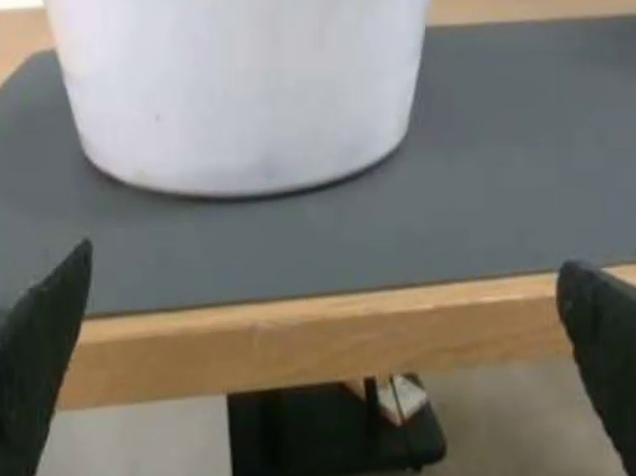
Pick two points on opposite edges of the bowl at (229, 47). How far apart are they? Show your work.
Real size ≈ 18.1 cm
Edges: (54, 47), (422, 47)
Size in pixels = 422 − 54 = 368 px
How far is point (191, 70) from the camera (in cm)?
26.2
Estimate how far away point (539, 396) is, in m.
1.455
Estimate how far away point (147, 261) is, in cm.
26.1
